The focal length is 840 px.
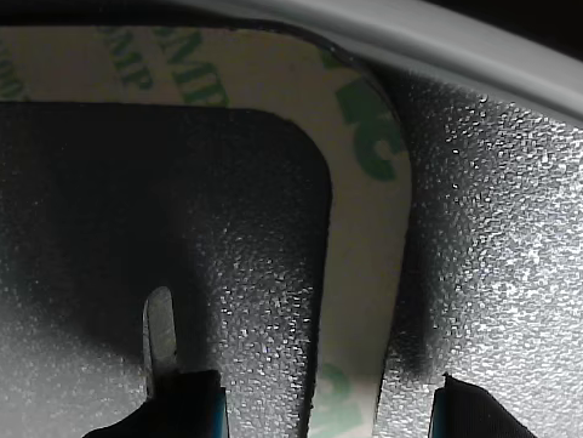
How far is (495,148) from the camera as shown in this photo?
0.375 feet

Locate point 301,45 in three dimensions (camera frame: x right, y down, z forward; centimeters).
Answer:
(0.1, -2.2, 10.4)

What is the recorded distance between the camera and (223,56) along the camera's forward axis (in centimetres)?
10.5

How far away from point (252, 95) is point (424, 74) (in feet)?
0.075

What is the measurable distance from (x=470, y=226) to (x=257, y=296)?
0.033 metres

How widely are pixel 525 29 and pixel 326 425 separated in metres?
0.071

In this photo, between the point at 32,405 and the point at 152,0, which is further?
the point at 32,405

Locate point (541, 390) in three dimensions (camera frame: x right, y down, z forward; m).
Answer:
(0.043, 0.029, 0.136)

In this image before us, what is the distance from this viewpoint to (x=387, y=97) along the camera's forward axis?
11.0 centimetres

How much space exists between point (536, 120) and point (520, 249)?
21 mm

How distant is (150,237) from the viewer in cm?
12.0

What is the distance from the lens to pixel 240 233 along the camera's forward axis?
0.392ft

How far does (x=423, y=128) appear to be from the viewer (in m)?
0.113

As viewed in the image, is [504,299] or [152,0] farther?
[504,299]

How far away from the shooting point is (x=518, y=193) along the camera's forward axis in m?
0.118

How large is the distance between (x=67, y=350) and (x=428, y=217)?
61 mm

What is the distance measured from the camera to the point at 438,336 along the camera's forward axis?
0.426 feet

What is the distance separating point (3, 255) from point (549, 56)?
3.35 inches

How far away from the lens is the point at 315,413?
0.134 meters

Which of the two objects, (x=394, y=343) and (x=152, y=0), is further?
(x=394, y=343)

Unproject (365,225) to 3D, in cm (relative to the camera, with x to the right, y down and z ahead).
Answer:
(1.0, 0.1, 11.8)
